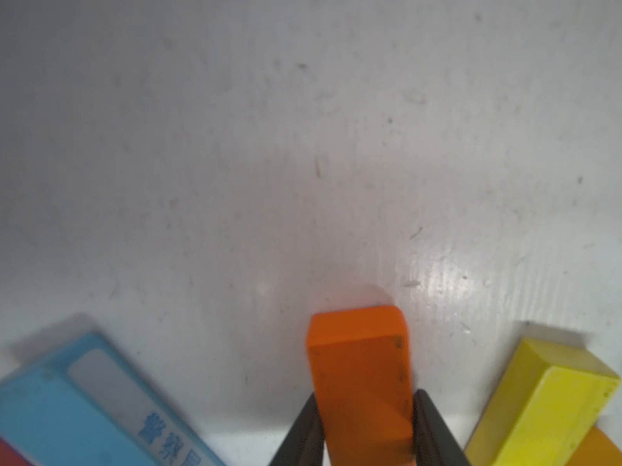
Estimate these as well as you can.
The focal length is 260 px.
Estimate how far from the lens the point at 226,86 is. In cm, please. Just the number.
6.7

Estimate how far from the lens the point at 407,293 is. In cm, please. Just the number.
7.8

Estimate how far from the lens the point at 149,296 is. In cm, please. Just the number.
8.5

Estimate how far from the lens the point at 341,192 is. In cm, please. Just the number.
7.1

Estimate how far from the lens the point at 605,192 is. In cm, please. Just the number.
6.2

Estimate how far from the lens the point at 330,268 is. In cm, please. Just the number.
7.8

